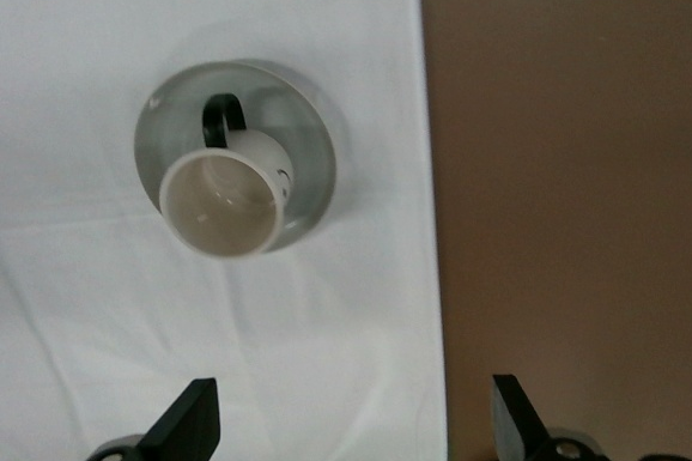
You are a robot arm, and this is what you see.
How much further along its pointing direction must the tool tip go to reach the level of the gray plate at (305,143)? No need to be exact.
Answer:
The gray plate at (305,143): 27 cm.
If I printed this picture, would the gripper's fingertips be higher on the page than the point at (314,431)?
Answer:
Yes.
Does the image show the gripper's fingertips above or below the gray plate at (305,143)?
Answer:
The gripper's fingertips appear below the gray plate at (305,143) in the image.
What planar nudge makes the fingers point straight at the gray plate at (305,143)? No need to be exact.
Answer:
6 cm left and 10 cm up.
